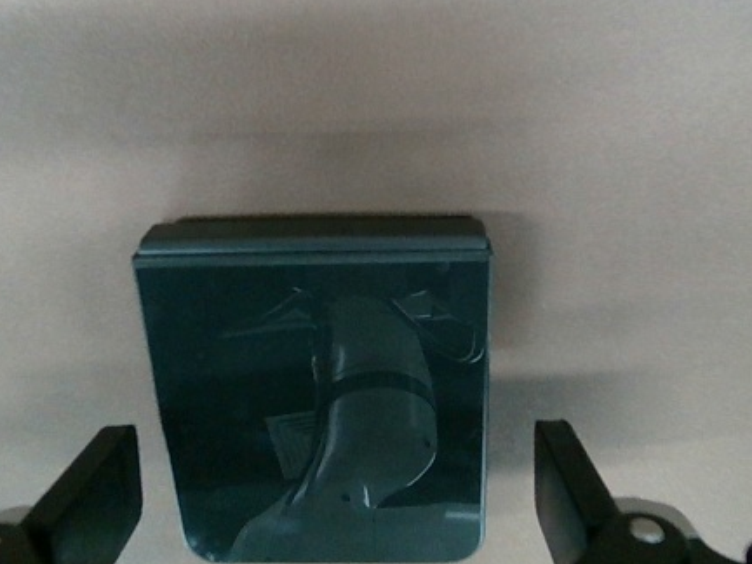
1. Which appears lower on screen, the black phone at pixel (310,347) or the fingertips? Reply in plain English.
In the image, the fingertips appear lower than the black phone at pixel (310,347).
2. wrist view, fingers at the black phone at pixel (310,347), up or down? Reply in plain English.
The gripper should go up.
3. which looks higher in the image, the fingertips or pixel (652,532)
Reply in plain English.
In the image, the fingertips appear higher than pixel (652,532).
